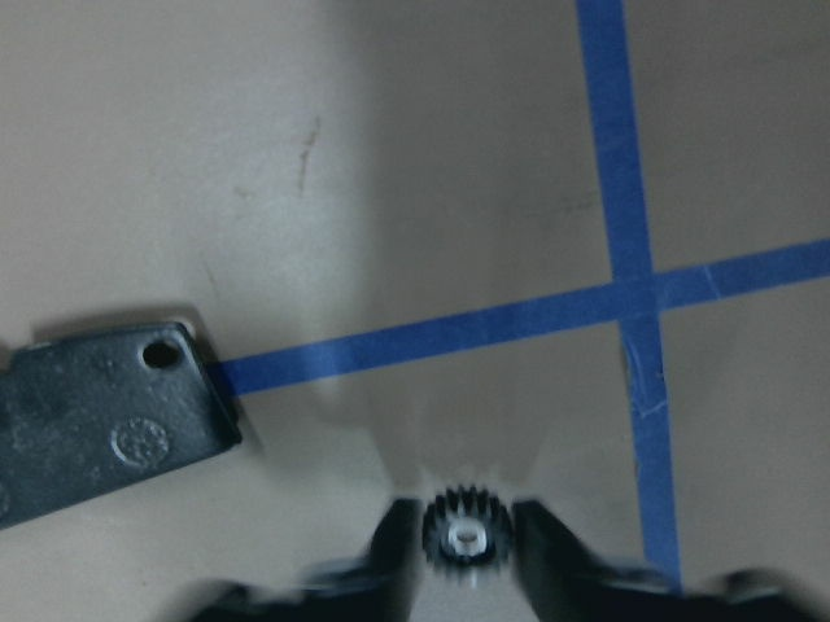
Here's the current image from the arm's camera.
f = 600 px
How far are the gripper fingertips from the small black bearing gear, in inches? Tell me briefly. It's 0.5 inches.
